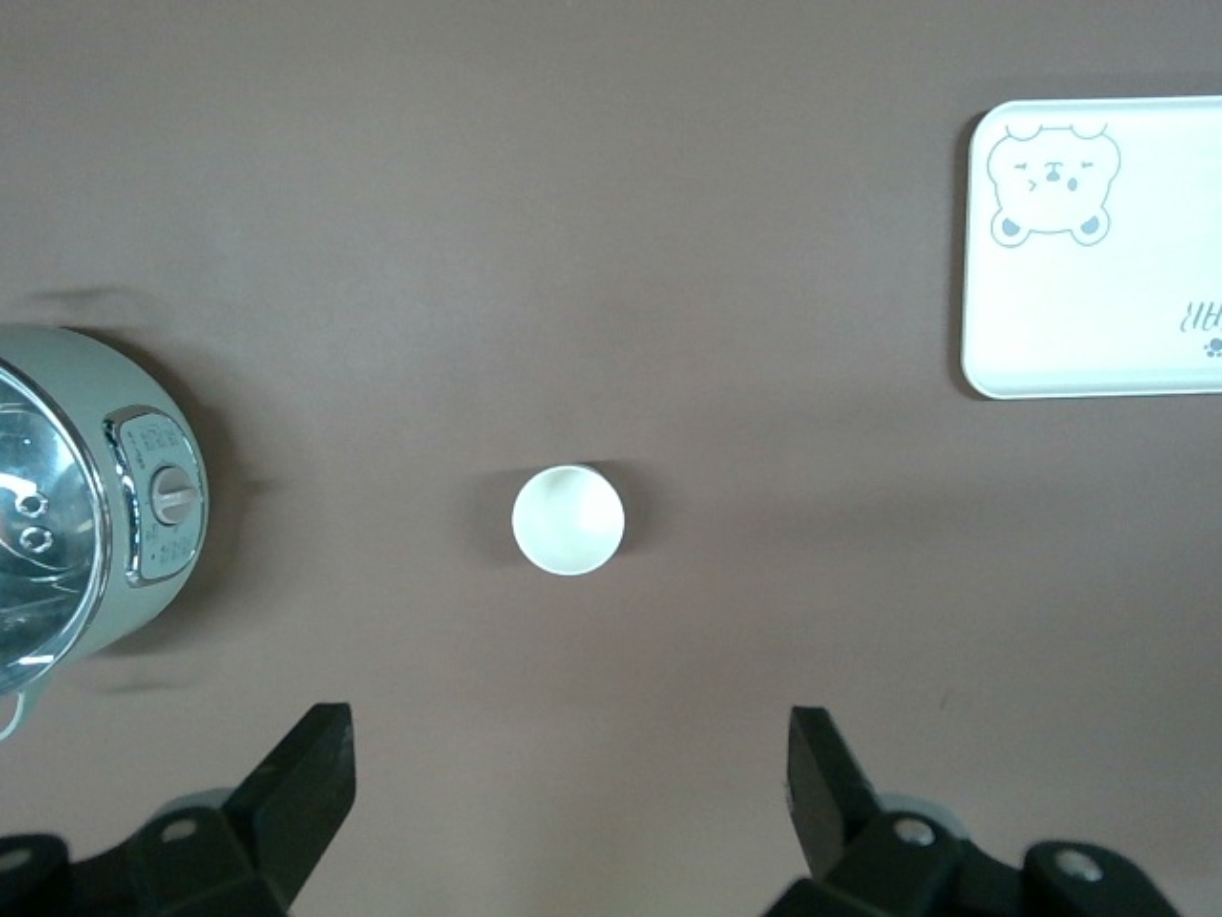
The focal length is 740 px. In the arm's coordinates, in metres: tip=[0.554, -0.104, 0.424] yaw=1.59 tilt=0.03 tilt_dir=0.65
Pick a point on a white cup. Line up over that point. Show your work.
White cup: at (566, 511)
Where the gripper would land: (594, 489)
Error right in the image ≈ -0.022 m
Error up in the image ≈ -0.019 m
Image right, in the arm's axes = (cos(yaw), sin(yaw)) = (cos(1.59), sin(1.59)) = (-0.019, 1.000)
Image up, in the arm's axes = (-sin(yaw), cos(yaw)) = (-1.000, -0.019)
Move = error right × image right + error up × image up = -0.022 × (-0.019, 1.000) + (-0.019) × (-1.000, -0.019) = (0.019, -0.022) m
New position = tip + move = (0.554, -0.104) + (0.019, -0.022) = (0.573, -0.126) m
Distance to move = √(0.019² + (-0.022)²) = 0.029 m
Already lined up (within 0.02 m)? 0.029 ≥ 0.02, so no
